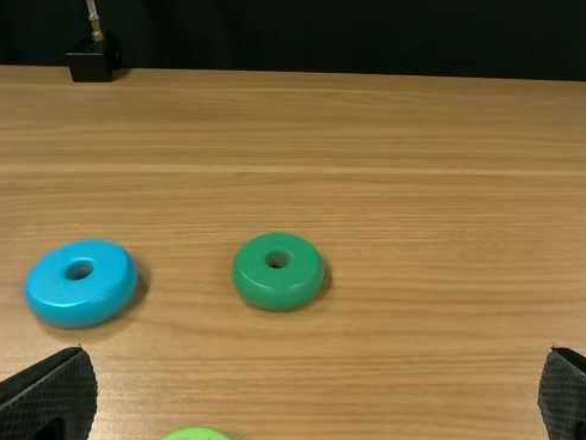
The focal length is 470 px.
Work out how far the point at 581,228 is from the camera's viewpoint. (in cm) 35.8 cm
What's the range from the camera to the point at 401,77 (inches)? 23.3 in
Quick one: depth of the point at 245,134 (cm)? 46.5 cm
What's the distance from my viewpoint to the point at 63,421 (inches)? 3.4 in
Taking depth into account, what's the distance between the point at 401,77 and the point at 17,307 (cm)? 49.4 cm
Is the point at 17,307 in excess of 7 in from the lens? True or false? true
